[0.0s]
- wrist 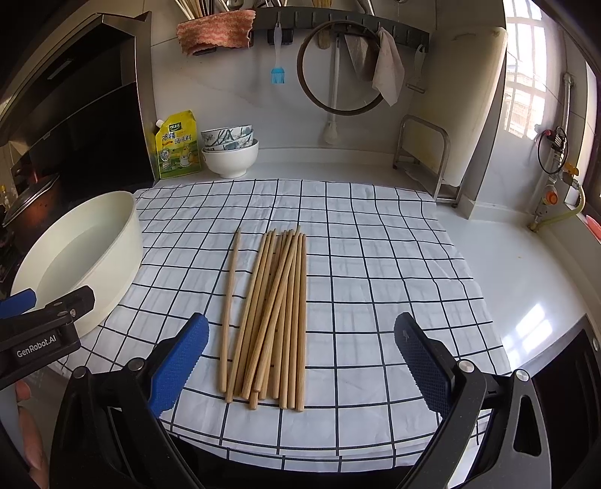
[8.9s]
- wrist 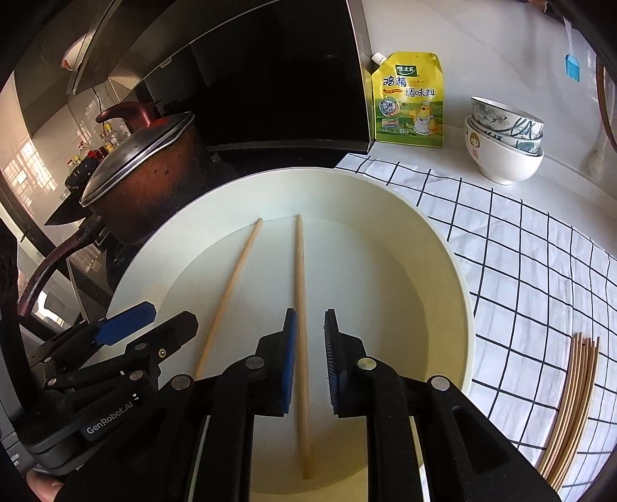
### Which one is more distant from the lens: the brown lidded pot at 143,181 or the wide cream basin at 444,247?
brown lidded pot

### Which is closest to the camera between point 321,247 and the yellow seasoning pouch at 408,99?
point 321,247

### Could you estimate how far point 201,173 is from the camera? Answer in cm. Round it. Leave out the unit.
25

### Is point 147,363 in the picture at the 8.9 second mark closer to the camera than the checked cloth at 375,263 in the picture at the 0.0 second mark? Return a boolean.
True

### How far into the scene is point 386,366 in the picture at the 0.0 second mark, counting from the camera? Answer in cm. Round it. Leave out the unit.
19

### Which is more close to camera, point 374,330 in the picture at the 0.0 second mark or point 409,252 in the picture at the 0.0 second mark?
point 374,330 in the picture at the 0.0 second mark

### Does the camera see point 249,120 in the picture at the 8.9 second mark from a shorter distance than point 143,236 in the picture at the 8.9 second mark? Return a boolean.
False

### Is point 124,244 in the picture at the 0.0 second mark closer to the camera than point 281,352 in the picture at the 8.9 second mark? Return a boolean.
False

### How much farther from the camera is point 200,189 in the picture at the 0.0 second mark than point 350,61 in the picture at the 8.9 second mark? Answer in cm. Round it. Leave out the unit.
19

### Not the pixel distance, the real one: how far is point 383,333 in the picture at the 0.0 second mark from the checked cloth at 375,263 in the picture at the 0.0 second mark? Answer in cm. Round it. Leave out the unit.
10

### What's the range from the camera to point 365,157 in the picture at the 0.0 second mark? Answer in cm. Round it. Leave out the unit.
57

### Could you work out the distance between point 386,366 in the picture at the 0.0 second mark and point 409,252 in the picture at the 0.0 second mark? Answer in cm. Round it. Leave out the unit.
18

